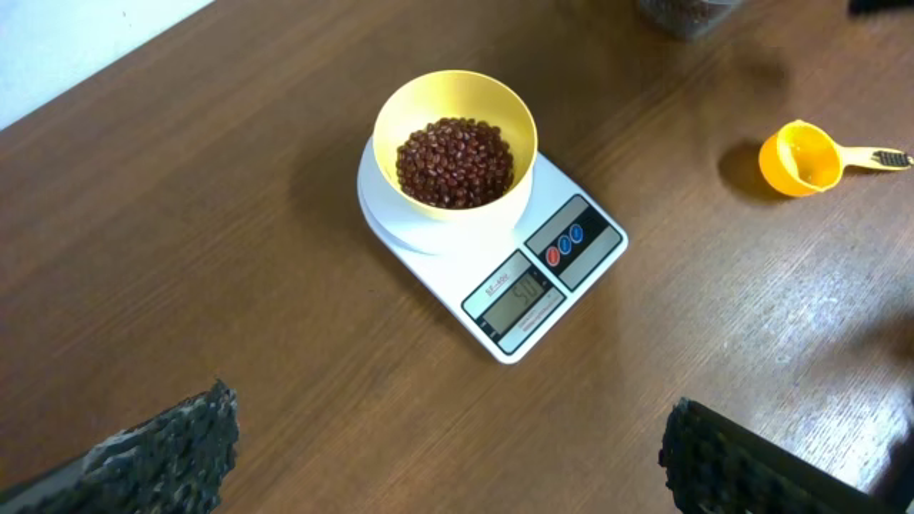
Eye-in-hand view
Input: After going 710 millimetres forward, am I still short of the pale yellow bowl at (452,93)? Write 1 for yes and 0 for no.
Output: 0
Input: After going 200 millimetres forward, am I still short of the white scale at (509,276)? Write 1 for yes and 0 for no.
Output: 1
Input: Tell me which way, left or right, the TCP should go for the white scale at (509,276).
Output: right
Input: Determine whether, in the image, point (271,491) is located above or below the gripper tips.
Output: below
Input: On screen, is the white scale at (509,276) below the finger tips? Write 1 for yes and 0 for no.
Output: 0
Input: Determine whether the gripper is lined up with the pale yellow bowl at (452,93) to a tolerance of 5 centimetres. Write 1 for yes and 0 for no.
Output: 1
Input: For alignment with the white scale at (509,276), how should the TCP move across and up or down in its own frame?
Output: right by 41 millimetres, then down by 105 millimetres
